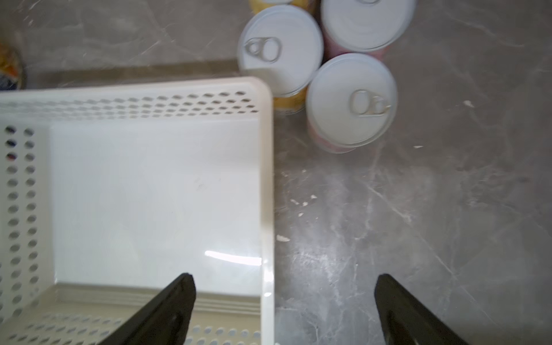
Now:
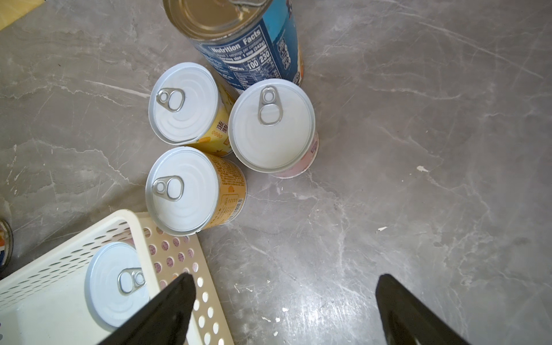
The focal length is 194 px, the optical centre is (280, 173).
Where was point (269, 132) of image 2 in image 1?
[364, 10]
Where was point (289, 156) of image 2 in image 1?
[378, 40]
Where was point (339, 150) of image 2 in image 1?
[401, 67]
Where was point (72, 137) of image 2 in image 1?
out of view
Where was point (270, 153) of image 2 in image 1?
[360, 31]
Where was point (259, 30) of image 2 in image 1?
out of view
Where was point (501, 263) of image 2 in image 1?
[503, 193]
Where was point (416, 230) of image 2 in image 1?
[446, 154]
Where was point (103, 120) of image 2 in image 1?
out of view
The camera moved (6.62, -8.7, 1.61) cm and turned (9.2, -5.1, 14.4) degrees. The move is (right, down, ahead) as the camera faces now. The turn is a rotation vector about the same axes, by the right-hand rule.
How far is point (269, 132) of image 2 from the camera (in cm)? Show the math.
In image 1: (364, 10)
Lens distortion: small, but non-square pixels can throw off triangulation
Depth by eye ≈ 16.7 cm
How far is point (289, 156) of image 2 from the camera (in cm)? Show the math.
In image 1: (378, 40)
Lens distortion: small, but non-square pixels can throw off triangulation
Depth by eye ≈ 16.2 cm
